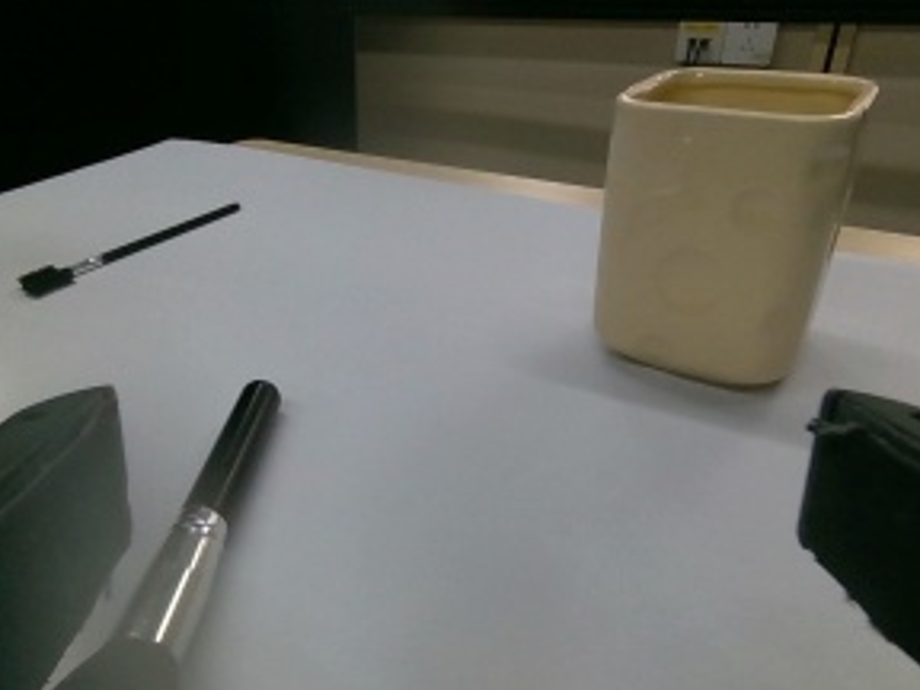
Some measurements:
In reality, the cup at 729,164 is 3.2 inches wide.
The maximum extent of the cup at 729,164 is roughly 5.1 inches.
